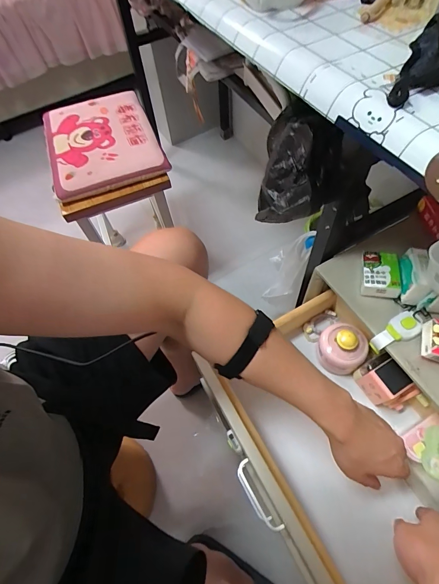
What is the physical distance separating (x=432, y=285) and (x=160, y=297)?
15.03 inches

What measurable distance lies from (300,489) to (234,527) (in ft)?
1.091

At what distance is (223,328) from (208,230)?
3.281 feet

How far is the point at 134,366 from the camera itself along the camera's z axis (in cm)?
55.6

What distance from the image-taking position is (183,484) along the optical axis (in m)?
0.825

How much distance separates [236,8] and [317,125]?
215 mm

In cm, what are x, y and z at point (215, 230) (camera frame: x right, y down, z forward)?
(-1.6, -24.4, 128.7)

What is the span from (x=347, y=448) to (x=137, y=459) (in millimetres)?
545

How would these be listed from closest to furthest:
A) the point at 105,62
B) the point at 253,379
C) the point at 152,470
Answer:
the point at 253,379
the point at 152,470
the point at 105,62

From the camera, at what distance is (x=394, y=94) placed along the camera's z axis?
0.311m

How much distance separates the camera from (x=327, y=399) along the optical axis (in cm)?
37.5

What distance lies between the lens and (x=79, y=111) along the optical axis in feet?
2.715

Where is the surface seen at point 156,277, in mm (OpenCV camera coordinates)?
(-61, -14, 314)

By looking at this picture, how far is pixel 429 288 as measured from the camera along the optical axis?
1.511 feet

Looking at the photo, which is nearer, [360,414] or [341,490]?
[360,414]

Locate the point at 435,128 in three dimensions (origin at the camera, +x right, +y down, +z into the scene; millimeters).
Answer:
(196, -148, 294)

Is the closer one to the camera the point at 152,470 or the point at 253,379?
the point at 253,379

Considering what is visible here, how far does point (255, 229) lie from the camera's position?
1.226 meters

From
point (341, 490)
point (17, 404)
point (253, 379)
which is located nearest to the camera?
point (17, 404)

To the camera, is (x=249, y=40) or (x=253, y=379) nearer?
(x=253, y=379)

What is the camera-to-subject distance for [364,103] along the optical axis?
324 mm

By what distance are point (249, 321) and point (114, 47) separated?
67.63 inches

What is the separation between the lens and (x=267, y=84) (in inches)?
22.31
